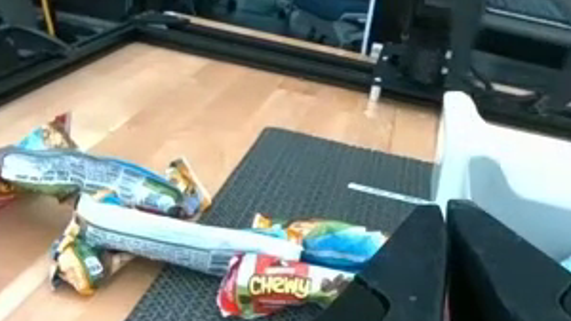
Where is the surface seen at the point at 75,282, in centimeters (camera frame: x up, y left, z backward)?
(-6.9, 11.8, -37.6)

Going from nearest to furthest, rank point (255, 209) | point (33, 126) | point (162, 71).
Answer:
point (255, 209) < point (33, 126) < point (162, 71)

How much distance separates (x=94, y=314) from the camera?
372 millimetres

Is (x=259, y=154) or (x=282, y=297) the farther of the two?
(x=259, y=154)

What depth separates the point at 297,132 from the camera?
64.2cm

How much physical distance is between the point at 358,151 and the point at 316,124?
6.9 centimetres

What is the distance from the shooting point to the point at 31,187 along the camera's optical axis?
416 mm

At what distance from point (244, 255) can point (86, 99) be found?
1.063 feet

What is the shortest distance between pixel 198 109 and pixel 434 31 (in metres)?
0.300

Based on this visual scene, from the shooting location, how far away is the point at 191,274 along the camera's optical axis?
409 mm

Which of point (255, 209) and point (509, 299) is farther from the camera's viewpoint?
point (255, 209)

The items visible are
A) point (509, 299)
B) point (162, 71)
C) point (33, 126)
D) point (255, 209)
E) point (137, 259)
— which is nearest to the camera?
point (509, 299)

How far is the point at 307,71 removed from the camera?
31.74 inches

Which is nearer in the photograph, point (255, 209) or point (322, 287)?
point (322, 287)

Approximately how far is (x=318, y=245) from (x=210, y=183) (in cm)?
14.4

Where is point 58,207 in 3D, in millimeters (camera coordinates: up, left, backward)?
(-32, 156, -455)

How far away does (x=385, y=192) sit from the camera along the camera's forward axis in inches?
21.65

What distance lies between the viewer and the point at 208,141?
1.946 ft

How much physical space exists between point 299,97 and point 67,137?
0.310 metres

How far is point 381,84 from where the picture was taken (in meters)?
0.769

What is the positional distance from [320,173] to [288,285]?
8.06 inches

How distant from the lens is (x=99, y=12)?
10.654 ft

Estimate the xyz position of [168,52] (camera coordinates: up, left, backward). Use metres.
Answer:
(0.139, 0.146, -0.803)
